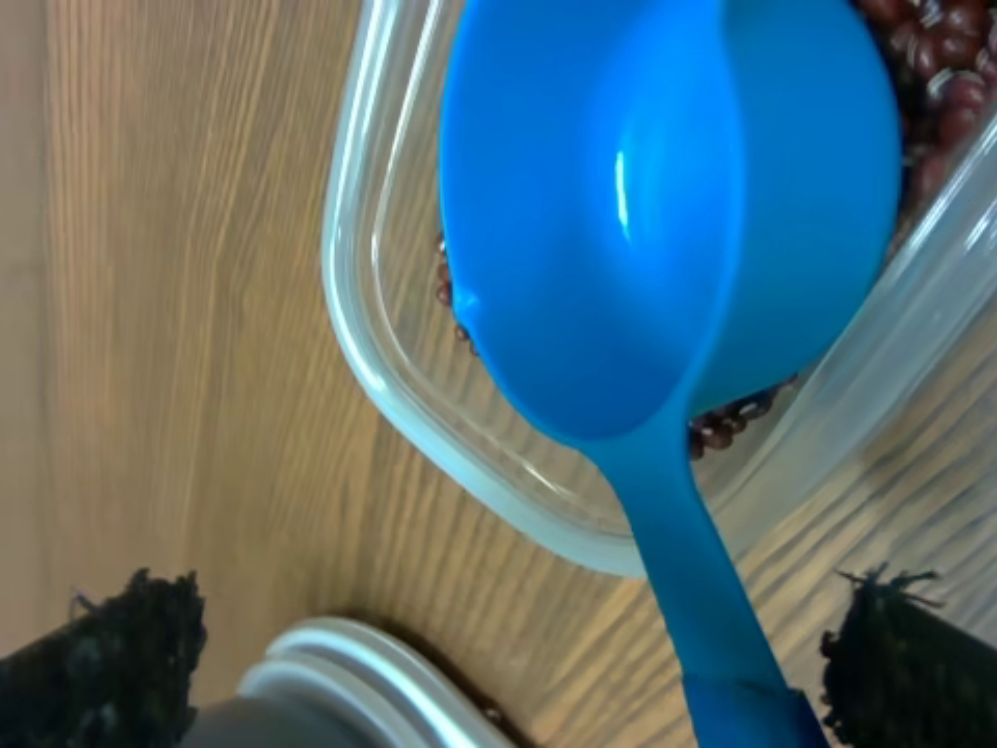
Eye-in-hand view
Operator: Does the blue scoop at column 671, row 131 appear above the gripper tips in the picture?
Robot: Yes.
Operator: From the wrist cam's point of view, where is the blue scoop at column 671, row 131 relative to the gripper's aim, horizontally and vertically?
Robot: Roughly 3.2 cm right and 5.7 cm up.
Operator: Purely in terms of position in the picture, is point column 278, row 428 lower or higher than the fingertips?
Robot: In the picture, point column 278, row 428 appears higher than the fingertips.
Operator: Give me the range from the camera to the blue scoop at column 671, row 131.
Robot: The camera is 15.0 cm from the blue scoop at column 671, row 131.
